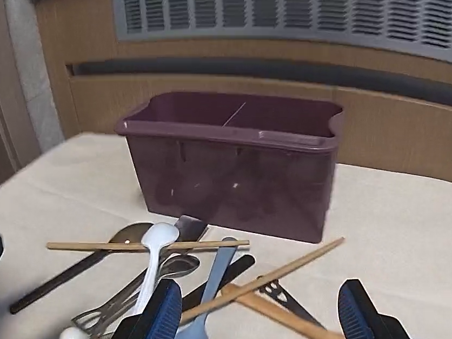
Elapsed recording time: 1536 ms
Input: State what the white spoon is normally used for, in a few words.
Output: scooping or eating food
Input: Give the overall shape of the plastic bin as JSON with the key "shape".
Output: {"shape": "rectangular"}
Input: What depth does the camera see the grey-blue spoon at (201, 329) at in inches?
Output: About 8.6 inches from the camera.
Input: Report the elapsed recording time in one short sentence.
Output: The elapsed recording time is 1536 ms.
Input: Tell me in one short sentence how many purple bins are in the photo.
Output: There is one purple bin.
